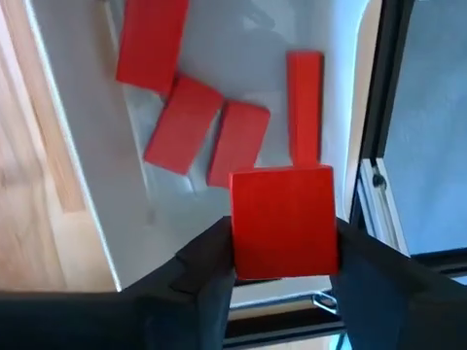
> Is the white bin at (x=80, y=146) inside 200 millimeters of the manipulator's finger tips? (yes/no)
Yes.
> The red block at (x=283, y=219) is the target. How far do I shift sideways and vertically to align? In mm, please.
Roughly 2 millimeters to the left and 14 millimeters up.
